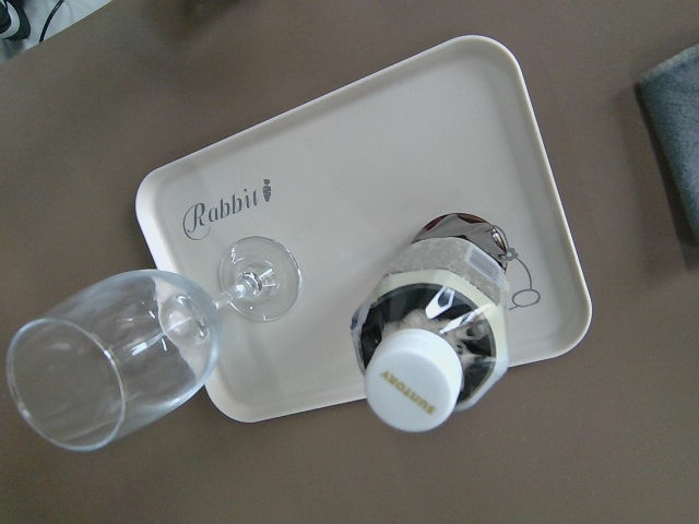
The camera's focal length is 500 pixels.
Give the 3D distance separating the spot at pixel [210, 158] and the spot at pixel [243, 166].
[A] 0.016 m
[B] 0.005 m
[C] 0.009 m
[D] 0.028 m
[D] 0.028 m
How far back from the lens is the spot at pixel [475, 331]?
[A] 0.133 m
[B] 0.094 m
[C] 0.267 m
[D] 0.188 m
[D] 0.188 m
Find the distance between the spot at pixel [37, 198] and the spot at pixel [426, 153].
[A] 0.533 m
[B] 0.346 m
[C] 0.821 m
[B] 0.346 m
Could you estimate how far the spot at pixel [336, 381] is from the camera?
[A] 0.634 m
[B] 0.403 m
[B] 0.403 m
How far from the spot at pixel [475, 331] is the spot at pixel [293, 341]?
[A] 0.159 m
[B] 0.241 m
[B] 0.241 m
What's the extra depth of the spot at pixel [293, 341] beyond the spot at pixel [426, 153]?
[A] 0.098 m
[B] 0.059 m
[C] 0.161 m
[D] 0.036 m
[B] 0.059 m
